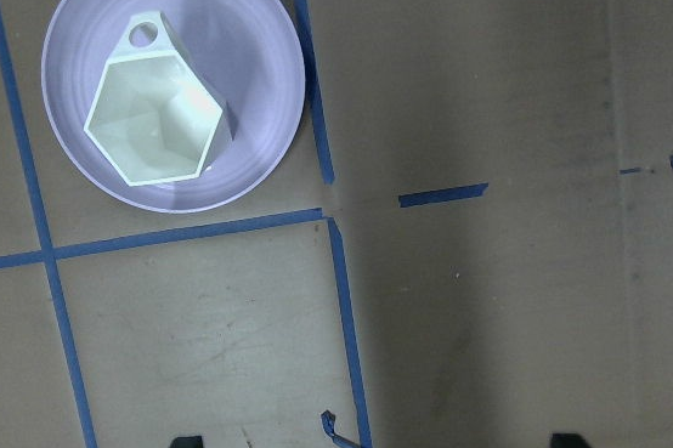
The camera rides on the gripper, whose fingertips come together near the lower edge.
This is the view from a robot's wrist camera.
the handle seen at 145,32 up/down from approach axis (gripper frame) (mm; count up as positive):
170
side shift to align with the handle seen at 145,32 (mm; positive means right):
-137
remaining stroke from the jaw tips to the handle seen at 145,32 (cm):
22.3
